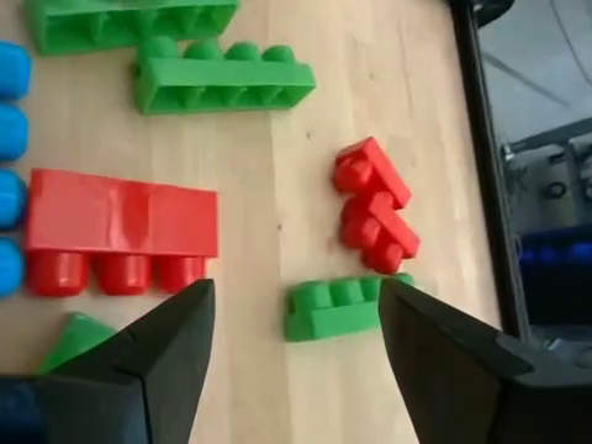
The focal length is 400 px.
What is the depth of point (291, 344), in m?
0.276
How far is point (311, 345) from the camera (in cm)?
28.6
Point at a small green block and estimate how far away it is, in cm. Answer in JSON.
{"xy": [85, 334], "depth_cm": 18.0}
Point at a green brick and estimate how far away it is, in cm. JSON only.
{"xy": [77, 26], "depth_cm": 21.6}
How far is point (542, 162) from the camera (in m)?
2.538
